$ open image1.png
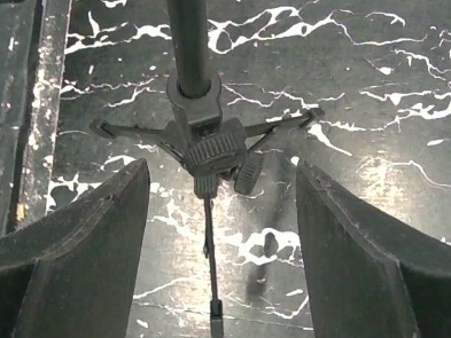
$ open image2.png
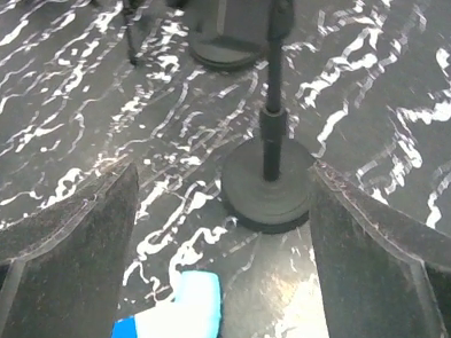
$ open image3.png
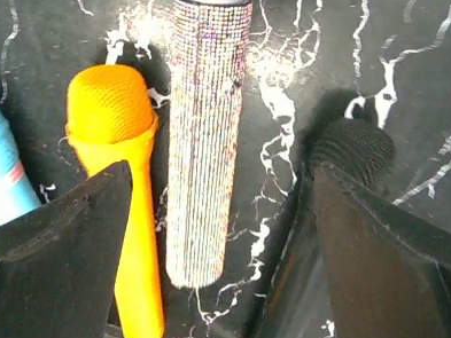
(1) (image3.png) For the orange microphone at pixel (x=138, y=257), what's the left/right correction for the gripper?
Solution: Left 5.4 centimetres
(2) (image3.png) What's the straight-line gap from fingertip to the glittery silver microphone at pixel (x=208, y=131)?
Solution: 8.9 centimetres
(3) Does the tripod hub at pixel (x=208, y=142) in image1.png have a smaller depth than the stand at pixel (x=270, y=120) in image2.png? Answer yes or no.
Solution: Yes
